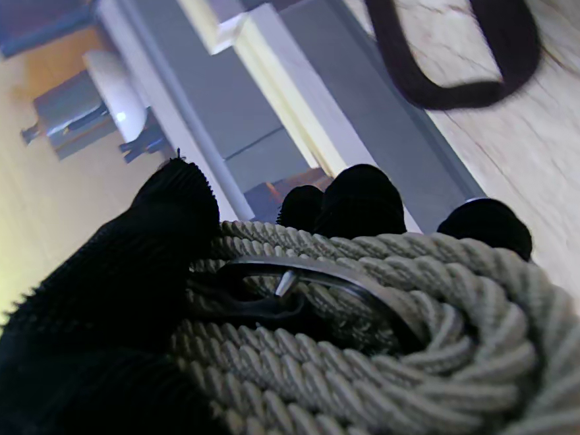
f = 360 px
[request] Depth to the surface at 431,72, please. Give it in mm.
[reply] 378 mm
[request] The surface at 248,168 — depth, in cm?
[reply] 42.6 cm
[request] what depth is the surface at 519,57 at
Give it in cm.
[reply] 23.7 cm
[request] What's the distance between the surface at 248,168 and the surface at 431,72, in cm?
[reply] 22.0 cm
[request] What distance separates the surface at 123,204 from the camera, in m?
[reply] 0.427 m
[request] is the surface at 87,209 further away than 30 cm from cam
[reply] yes
